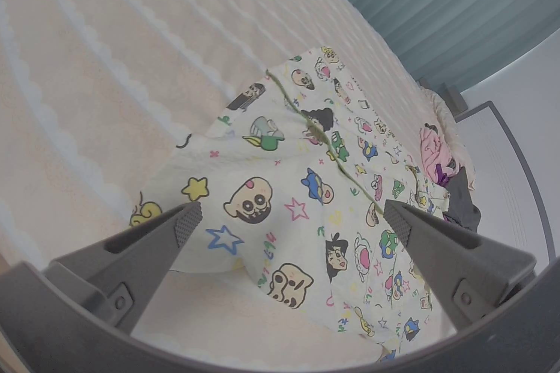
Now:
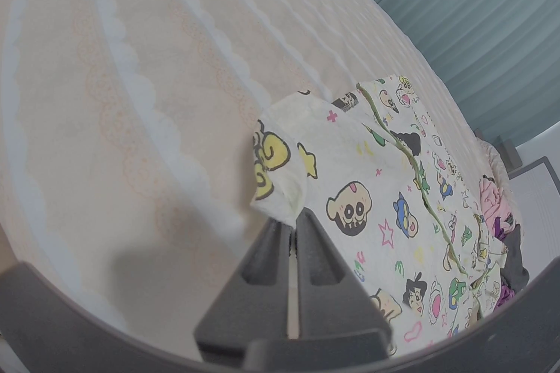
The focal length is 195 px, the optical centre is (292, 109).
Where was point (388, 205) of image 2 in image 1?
[295, 185]
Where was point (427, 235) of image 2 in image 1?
[345, 198]
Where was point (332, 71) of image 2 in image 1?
[237, 65]
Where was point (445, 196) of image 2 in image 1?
[369, 157]
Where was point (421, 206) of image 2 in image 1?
[336, 174]
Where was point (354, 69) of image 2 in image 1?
[264, 54]
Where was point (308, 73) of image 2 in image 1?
[209, 76]
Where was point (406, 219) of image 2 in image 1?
[320, 189]
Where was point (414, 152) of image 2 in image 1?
[325, 127]
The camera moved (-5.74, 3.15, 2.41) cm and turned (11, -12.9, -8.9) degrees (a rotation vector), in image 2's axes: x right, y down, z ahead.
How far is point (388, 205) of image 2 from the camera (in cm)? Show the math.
In image 1: (295, 185)
Lens distortion: too large to triangulate
Depth by eye ≈ 14.9 cm
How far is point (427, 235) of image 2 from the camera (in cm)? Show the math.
In image 1: (345, 198)
Lens distortion: too large to triangulate
Depth by eye ≈ 16.9 cm
